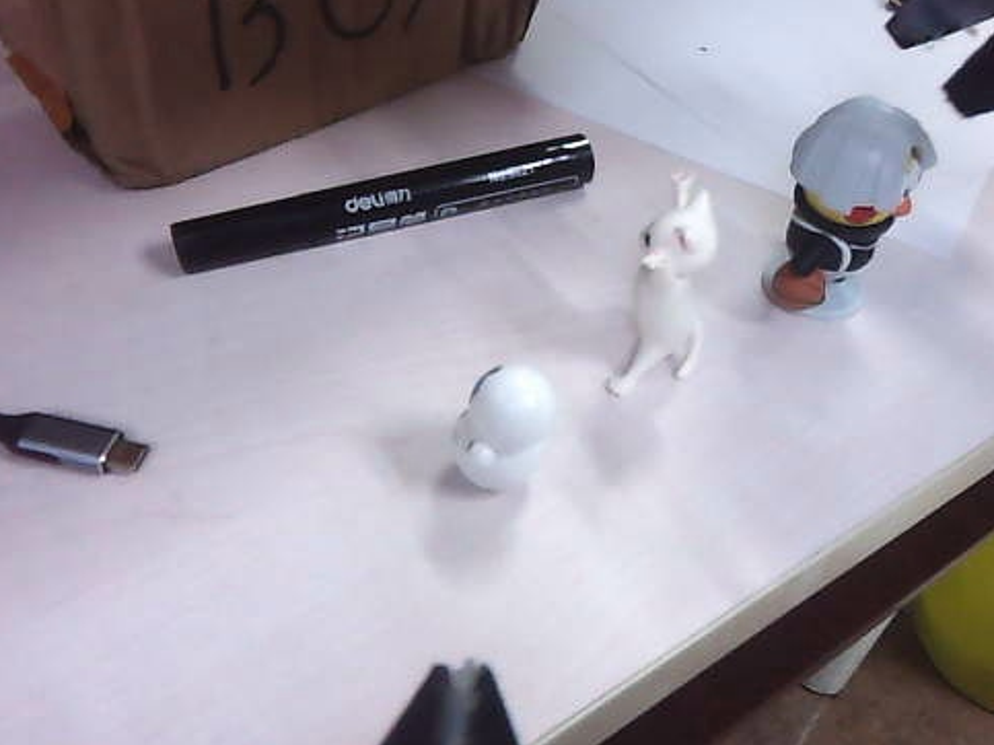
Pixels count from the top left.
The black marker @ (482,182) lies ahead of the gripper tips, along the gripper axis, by 22.9 centimetres.
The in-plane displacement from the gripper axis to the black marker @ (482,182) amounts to 1.8 centimetres left and 3.0 centimetres down.
